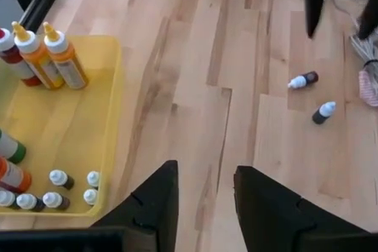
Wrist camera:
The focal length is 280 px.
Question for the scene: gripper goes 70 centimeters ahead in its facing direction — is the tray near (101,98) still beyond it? No.
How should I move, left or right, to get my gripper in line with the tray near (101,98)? left
